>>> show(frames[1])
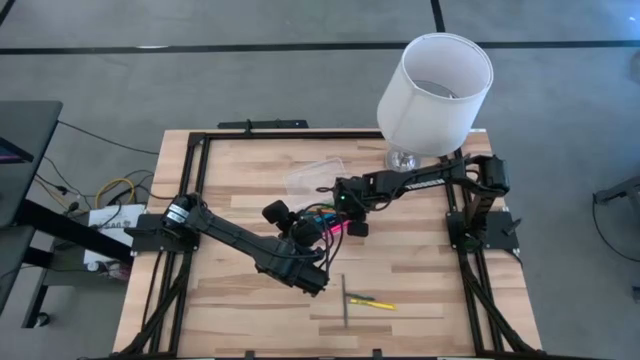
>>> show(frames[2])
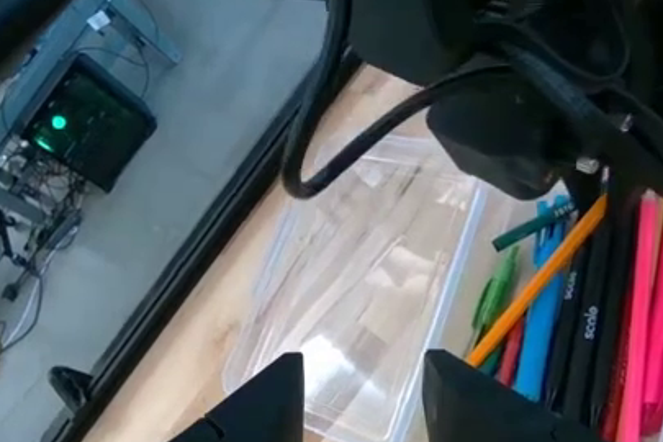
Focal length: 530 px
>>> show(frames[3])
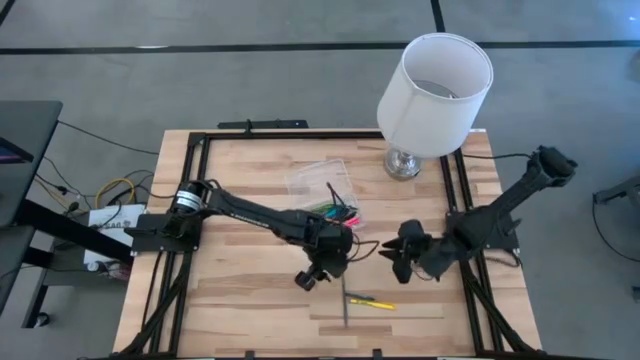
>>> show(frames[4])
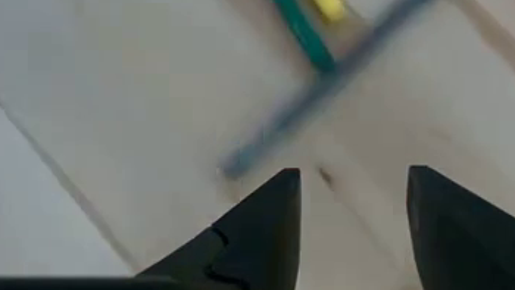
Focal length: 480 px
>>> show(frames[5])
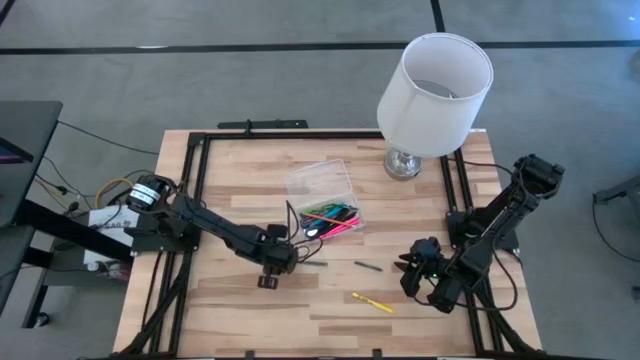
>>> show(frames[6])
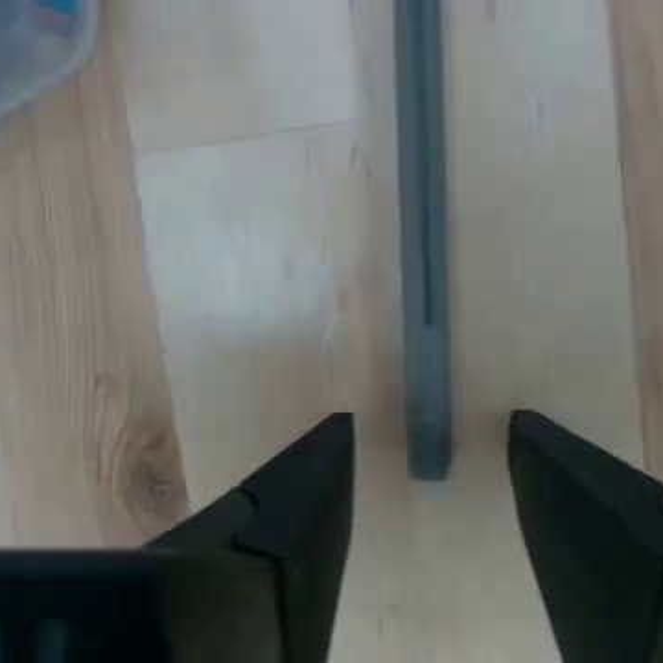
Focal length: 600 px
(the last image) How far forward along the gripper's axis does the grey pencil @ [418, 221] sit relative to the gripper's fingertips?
0.4 inches

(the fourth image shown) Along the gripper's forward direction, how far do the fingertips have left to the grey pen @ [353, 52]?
3.8 inches

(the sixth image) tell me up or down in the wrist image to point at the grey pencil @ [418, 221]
up

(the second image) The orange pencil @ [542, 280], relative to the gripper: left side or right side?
right

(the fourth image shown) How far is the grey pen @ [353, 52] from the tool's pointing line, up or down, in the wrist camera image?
up: 0.4 inches

